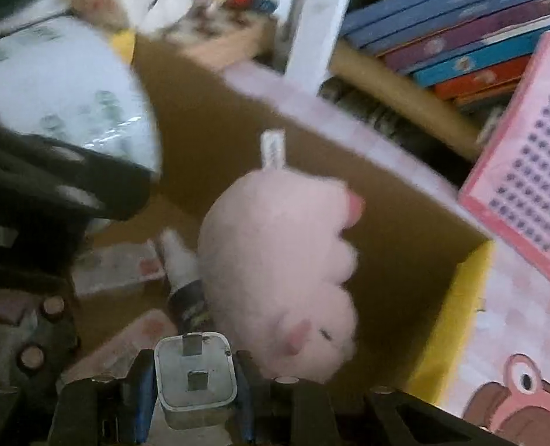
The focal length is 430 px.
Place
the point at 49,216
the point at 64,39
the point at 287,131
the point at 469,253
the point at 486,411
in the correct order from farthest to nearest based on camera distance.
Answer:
1. the point at 486,411
2. the point at 287,131
3. the point at 469,253
4. the point at 64,39
5. the point at 49,216

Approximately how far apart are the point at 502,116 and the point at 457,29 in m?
0.123

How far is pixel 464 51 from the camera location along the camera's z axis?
440mm

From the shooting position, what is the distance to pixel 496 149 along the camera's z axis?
0.392 meters

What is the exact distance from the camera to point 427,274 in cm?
21.7

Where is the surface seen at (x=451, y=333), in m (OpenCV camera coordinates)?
(0.070, 0.041, 0.157)

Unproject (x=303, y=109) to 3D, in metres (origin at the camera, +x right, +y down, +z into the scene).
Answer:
(0.033, -0.120, 0.454)

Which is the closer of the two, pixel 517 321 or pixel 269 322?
pixel 269 322

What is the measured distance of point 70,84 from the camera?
11.2cm

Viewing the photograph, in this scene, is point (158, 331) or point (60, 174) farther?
point (158, 331)

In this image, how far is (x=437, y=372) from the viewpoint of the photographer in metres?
0.141

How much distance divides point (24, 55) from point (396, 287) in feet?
0.673

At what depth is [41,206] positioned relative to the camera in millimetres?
61

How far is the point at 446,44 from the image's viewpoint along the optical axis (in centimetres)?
44.9

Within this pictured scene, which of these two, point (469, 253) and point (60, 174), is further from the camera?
point (469, 253)

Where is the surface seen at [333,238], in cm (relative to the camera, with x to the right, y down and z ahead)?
(2.7, 0.7, 20.3)

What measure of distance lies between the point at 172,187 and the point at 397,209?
0.523ft

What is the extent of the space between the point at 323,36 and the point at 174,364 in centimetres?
41.9

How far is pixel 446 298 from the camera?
7.52 inches

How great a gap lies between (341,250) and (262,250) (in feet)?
0.128

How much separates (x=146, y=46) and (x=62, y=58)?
0.468 ft

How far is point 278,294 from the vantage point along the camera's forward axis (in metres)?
0.180

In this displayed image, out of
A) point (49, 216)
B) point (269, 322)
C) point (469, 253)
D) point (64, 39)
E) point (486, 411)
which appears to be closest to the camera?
point (49, 216)
